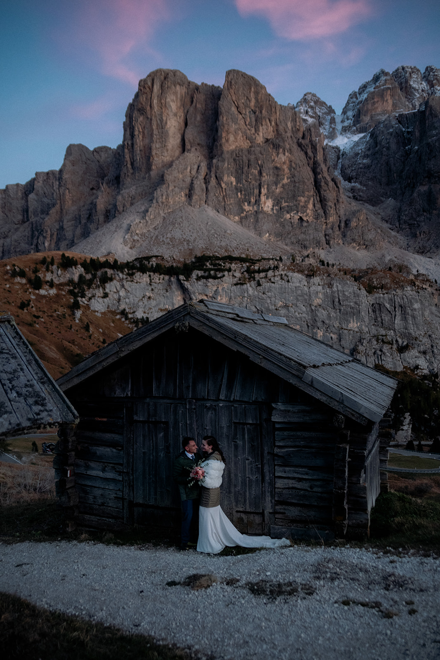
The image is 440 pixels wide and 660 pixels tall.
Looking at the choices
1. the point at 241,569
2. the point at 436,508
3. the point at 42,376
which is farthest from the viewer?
the point at 436,508

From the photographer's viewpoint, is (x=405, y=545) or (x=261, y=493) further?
(x=261, y=493)

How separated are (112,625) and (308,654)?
2.44 metres

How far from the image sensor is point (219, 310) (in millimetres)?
10023

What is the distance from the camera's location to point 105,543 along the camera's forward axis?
8.92 meters

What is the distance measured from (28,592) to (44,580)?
0.50 meters

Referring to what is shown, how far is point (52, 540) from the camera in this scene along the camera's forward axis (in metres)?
9.45

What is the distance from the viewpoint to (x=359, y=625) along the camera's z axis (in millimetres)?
4812

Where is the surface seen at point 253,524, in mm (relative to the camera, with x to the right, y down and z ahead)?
(695, 3997, 8664)

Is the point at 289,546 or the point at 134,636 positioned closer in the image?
the point at 134,636

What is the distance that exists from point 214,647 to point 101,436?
20.3 ft

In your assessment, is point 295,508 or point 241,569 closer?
point 241,569

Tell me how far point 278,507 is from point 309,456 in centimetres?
125

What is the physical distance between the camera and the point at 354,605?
526cm

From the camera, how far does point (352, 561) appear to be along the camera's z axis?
21.6 ft

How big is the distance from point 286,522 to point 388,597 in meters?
3.16

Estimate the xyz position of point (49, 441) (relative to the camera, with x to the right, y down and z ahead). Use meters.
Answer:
(-16.51, 10.81, 40.84)

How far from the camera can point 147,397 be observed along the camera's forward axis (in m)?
9.67

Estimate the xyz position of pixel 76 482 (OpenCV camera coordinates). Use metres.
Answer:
(-3.54, 3.76, 10.44)

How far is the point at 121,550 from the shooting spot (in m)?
8.36

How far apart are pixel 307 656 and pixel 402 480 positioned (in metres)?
20.0

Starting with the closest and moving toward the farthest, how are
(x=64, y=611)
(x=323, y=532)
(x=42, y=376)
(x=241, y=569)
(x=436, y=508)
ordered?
(x=42, y=376), (x=64, y=611), (x=241, y=569), (x=323, y=532), (x=436, y=508)

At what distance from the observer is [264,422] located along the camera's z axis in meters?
8.70
